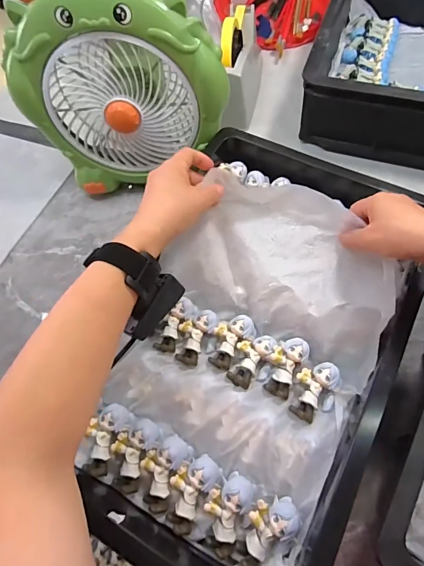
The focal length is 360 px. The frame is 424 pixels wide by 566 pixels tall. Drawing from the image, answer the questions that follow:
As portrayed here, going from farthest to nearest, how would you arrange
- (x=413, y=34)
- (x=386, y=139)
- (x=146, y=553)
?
(x=413, y=34) → (x=386, y=139) → (x=146, y=553)

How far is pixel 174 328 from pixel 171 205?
14.0 centimetres

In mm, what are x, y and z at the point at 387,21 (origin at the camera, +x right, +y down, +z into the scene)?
(334, -499, 638)

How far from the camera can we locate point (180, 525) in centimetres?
34.2

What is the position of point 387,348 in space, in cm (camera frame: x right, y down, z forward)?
(16.8, 6.1, 33.4)

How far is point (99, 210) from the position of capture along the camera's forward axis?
1.871 feet

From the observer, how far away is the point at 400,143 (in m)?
0.520

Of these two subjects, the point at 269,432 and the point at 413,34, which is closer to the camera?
the point at 269,432

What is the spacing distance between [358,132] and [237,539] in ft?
1.777

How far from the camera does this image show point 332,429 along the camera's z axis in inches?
13.24

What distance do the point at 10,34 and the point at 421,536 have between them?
0.638 m

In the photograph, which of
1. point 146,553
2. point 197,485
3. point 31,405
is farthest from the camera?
point 197,485

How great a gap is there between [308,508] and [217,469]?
0.288 feet

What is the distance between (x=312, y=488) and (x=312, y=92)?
0.488 m

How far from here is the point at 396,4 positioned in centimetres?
63.1

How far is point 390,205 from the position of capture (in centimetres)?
32.7

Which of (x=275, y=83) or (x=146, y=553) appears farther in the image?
(x=275, y=83)

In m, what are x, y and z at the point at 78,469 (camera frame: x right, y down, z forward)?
(-0.127, 0.179, 0.379)

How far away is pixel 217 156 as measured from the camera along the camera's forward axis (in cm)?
49.8

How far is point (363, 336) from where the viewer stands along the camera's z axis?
0.357 metres

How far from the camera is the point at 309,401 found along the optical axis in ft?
1.171

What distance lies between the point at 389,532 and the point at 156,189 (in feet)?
1.133

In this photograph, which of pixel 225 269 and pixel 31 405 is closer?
pixel 31 405
